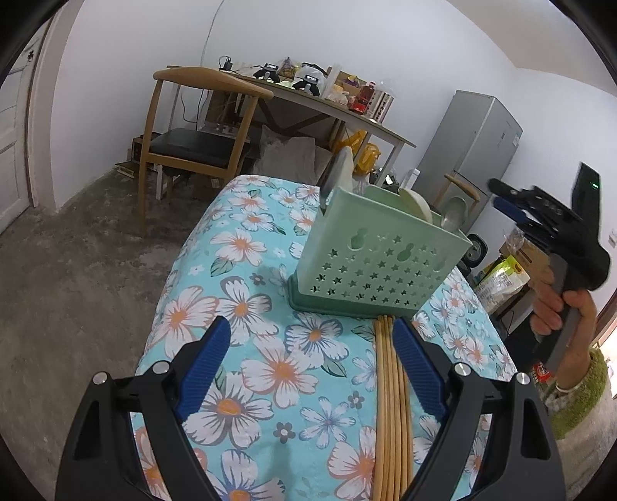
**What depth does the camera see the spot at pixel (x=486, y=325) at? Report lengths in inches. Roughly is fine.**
14 in

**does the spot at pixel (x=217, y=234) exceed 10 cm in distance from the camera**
yes

